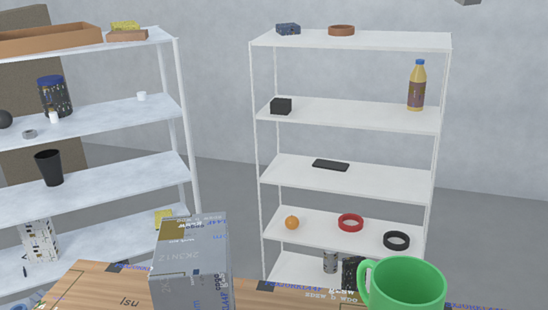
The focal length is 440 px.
distance from the mug seen at column 402, row 284 to the spot at column 163, row 239 is roughly 280 millimeters
The estimated depth of the spot at column 430, row 266 from the camera is 483 millimeters.
The range from the camera to the spot at column 243, row 123 is 2889 millimeters.
